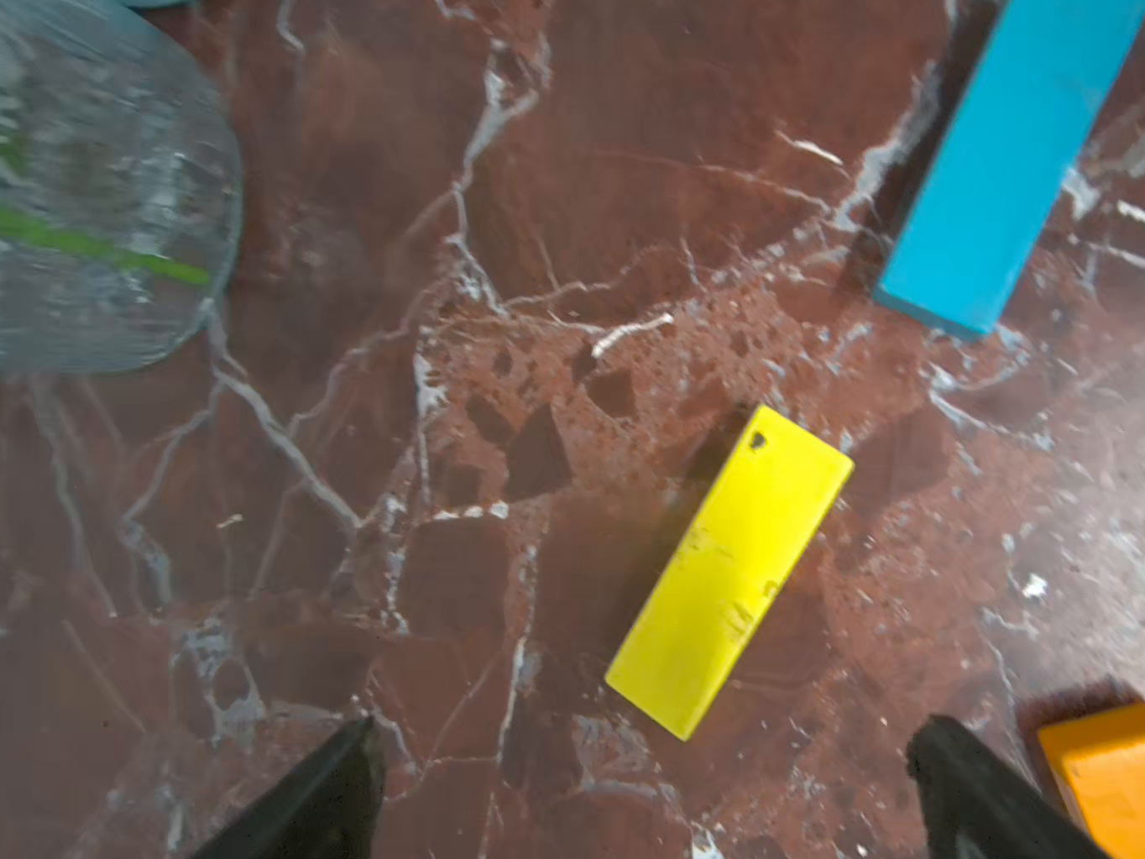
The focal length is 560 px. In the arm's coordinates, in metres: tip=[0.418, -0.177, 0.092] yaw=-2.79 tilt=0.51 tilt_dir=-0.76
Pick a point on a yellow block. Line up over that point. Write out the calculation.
Yellow block: at (732, 572)
Going straight down, the gripper lands at: (706, 613)
Error right in the picture: about 0.008 m
Error up in the picture: about 0.012 m
Picture right, in the arm's axes = (cos(yaw), sin(yaw)) = (cos(-2.79), sin(-2.79)) = (-0.939, -0.344)
Picture up, in the arm's axes = (-sin(yaw), cos(yaw)) = (0.344, -0.939)
Move = error right * picture right + error up * picture up = 0.008 * (-0.939, -0.344) + 0.012 * (0.344, -0.939) = (-0.003, -0.014) m
Goal = tip + move = (0.418, -0.177) + (-0.003, -0.014) = (0.415, -0.191) m
Distance to move = sqrt((-0.003)^2 + (-0.014)^2) = 0.014 m
Lined up before moving (within 0.02 m)? 0.014 < 0.02, so yes
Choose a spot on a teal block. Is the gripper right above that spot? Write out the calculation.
Teal block: at (1015, 135)
Going straight down, the gripper lands at: (706, 613)
Error right in the picture: about 0.077 m
Error up in the picture: about 0.116 m
Picture right, in the arm's axes = (cos(yaw), sin(yaw)) = (cos(-2.79), sin(-2.79)) = (-0.939, -0.344)
Picture up, in the arm's axes = (-sin(yaw), cos(yaw)) = (0.344, -0.939)
Move = error right * picture right + error up * picture up = 0.077 * (-0.939, -0.344) + 0.116 * (0.344, -0.939) = (-0.032, -0.135) m
Goal = tip + move = (0.418, -0.177) + (-0.032, -0.135) = (0.386, -0.312) m
Distance to move = sqrt((-0.032)^2 + (-0.135)^2) = 0.139 m
Lined up (within 0.02 m)? 0.139 >= 0.02, so no
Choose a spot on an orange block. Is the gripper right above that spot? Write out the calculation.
Orange block: at (1137, 818)
Going straight down, the gripper lands at: (706, 613)
Error right in the picture: about 0.105 m
Error up in the picture: about -0.041 m
Picture right, in the arm's axes = (cos(yaw), sin(yaw)) = (cos(-2.79), sin(-2.79)) = (-0.939, -0.344)
Picture up, in the arm's axes = (-sin(yaw), cos(yaw)) = (0.344, -0.939)
Move = error right * picture right + error up * picture up = 0.105 * (-0.939, -0.344) + (-0.041) * (0.344, -0.939) = (-0.113, 0.002) m
Goal = tip + move = (0.418, -0.177) + (-0.113, 0.002) = (0.305, -0.175) m
Distance to move = sqrt((-0.113)^2 + 0.002^2) = 0.113 m
Lined up (within 0.02 m)? 0.113 >= 0.02, so no
